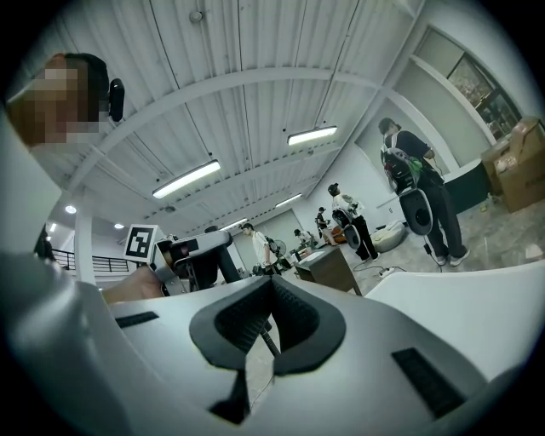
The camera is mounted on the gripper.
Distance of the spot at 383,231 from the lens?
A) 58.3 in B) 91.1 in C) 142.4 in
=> B
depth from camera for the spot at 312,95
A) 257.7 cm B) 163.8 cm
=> B
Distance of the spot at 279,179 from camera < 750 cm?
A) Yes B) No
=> A
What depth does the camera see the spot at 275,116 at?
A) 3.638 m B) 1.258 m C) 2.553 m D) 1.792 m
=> D
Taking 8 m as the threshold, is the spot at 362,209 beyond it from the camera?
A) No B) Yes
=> A
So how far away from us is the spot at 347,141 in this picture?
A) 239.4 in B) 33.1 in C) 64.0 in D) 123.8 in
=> D
